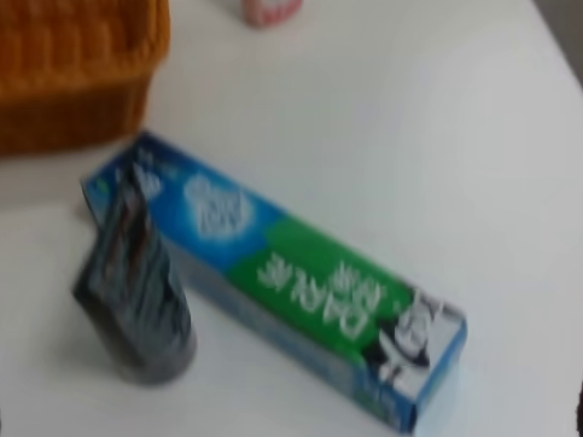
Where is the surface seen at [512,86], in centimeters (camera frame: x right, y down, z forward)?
(16.4, -9.8, 54.9)

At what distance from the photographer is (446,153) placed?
513 millimetres

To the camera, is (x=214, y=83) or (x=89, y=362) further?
(x=214, y=83)

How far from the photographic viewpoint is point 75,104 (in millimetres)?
463

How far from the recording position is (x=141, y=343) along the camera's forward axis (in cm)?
37.2

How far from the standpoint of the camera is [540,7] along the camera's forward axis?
82.8 cm

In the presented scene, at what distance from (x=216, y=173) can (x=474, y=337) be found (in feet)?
0.60

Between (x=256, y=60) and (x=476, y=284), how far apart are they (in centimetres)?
24.6

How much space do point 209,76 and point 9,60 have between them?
0.509 ft

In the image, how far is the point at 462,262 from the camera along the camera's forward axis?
0.46m

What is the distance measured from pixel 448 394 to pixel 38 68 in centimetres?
38.0

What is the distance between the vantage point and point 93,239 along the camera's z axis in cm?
47.9

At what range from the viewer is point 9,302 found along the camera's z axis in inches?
17.90

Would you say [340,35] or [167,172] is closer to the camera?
[167,172]

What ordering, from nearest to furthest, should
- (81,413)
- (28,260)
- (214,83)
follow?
1. (81,413)
2. (28,260)
3. (214,83)

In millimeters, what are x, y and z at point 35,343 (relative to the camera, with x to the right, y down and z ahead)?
(-151, 74, 438)

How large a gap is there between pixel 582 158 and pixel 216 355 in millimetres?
282

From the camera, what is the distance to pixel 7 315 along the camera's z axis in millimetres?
449

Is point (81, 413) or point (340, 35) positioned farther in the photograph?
point (340, 35)

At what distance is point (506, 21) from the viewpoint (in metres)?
0.59

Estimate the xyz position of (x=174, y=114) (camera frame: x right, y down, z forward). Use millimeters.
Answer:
(-87, -78, 542)

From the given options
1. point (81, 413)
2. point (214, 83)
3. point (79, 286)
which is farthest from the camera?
point (214, 83)

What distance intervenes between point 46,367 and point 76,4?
0.30 m
